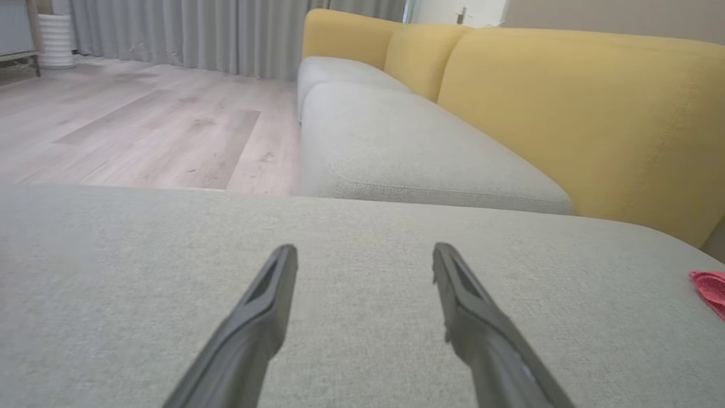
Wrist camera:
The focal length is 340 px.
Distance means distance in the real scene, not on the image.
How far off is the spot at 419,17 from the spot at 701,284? About 308.1 cm apart.
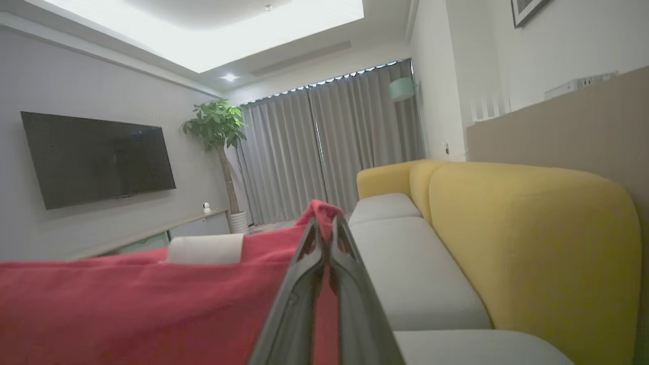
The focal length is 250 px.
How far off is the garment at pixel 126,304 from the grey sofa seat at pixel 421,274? About 93.2 cm apart.
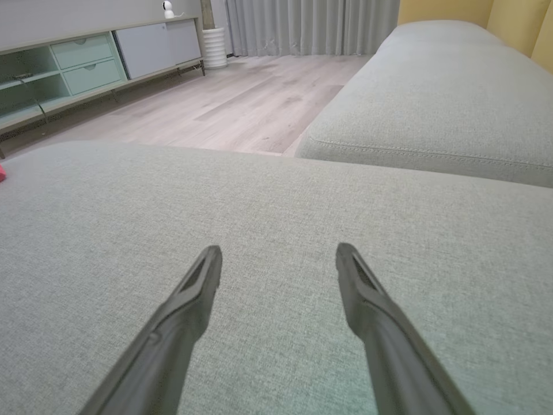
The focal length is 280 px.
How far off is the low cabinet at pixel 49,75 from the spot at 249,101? About 121.1 cm apart.
